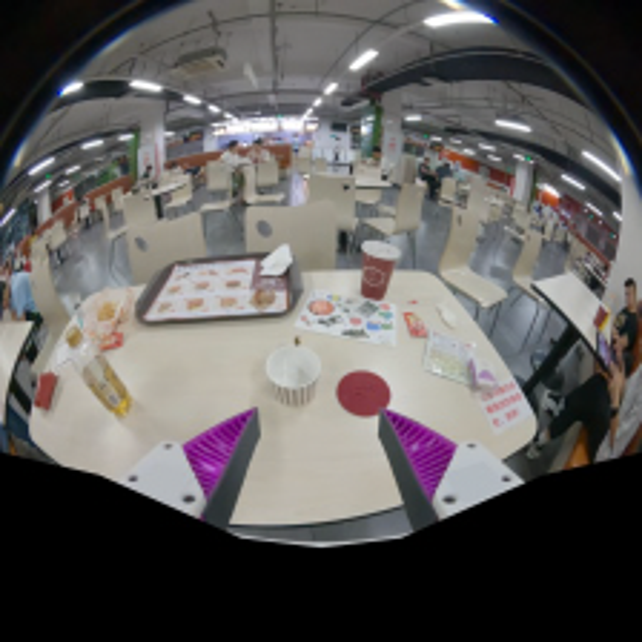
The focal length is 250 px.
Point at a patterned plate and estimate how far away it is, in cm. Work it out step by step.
Position in the image: (351, 316)
Opposite edges: (301, 310), (394, 325)
Size in pixels = √((394 - 301)² + (325 - 310)²) = 94 px
Real size ≈ 21.0 cm
Depth = focal length × real size / size in pixels = 250 × 21.0 / 94 = 55.9 cm
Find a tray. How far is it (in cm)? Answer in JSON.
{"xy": [213, 290], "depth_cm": 58.3}
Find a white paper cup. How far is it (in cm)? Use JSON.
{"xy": [290, 371], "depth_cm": 40.8}
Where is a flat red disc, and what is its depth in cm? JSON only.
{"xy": [362, 394], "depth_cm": 39.5}
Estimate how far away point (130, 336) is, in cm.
45.1
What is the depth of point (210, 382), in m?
0.392
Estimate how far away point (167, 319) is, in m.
0.481
